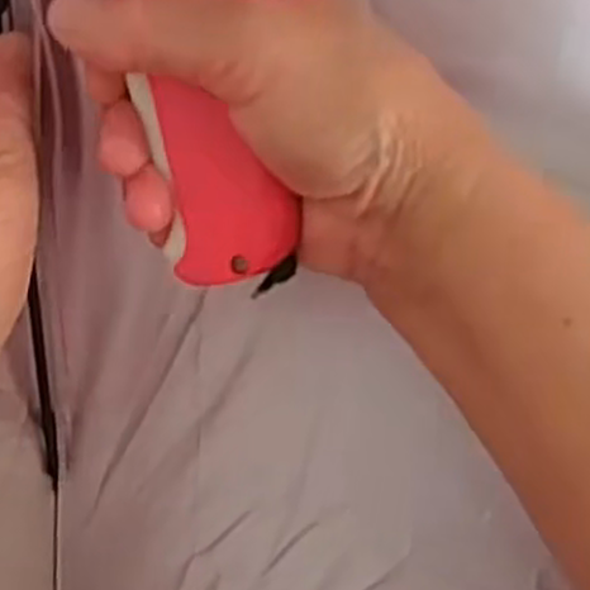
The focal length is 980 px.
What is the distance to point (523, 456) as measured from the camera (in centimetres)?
26.3

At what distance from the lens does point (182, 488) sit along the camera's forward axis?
1.125ft

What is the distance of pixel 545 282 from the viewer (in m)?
0.249

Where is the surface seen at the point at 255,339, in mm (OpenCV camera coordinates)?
(-14, 16, 342)

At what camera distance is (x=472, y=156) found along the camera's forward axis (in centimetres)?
25.7

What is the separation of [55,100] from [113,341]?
86 mm

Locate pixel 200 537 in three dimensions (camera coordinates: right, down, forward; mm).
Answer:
(-33, 85, 338)

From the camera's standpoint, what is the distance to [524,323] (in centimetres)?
25.1

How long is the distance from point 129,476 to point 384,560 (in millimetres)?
95

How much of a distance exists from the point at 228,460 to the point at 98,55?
0.149 metres

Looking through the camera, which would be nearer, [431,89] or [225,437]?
[431,89]

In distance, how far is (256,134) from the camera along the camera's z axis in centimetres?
26.0

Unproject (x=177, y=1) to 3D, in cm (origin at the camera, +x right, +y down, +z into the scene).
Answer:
(-3.0, -7.5, 25.5)

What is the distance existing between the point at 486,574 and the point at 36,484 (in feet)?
0.531

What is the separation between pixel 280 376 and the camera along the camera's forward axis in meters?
0.341

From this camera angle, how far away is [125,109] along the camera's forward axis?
0.928 ft

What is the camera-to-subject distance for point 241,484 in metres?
0.340

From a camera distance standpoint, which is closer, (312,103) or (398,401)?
(312,103)

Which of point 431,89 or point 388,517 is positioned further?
point 388,517

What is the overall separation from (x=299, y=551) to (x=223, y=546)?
27 mm

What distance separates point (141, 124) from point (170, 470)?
0.128 metres
